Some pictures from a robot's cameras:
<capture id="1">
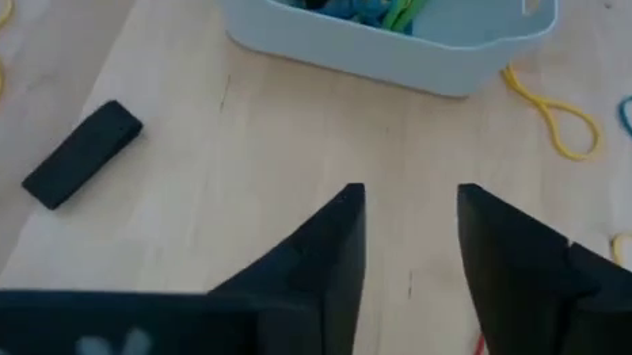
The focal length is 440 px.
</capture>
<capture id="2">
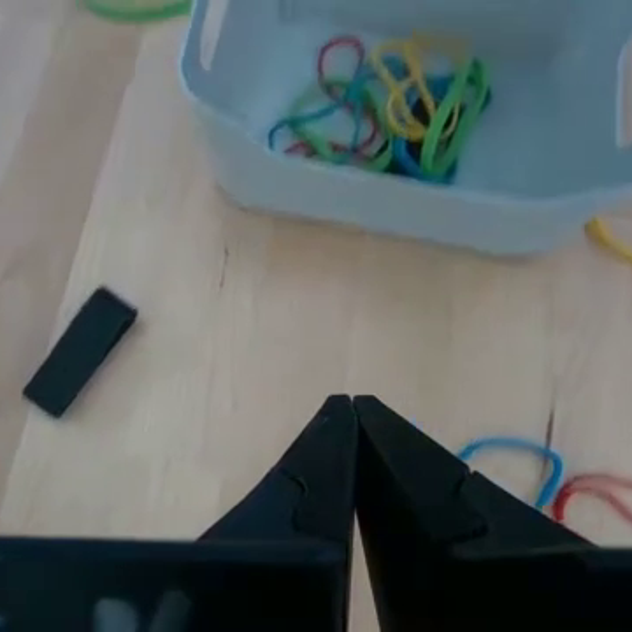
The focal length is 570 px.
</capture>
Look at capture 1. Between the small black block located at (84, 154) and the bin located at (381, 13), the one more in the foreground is the small black block.
